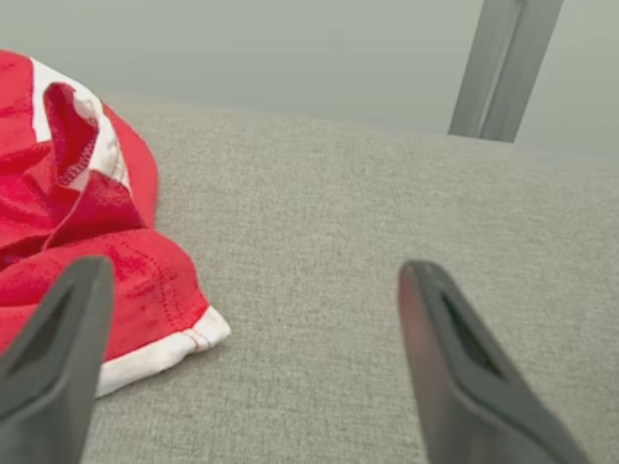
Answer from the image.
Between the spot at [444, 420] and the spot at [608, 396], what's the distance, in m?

Going straight from the spot at [444, 420] to the spot at [608, 396] covers 0.222 metres.

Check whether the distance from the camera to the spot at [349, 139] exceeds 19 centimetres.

Yes

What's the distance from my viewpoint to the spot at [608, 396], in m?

From the lens, the spot at [608, 396] is about 0.280 metres away.

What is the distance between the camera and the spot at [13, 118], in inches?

Looking through the camera, the spot at [13, 118] is about 13.7 inches away.

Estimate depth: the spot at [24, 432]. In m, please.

Looking through the camera, the spot at [24, 432] is about 0.073 metres away.

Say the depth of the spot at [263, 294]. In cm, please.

The range from the camera to the spot at [263, 294] is 29.9 centimetres.

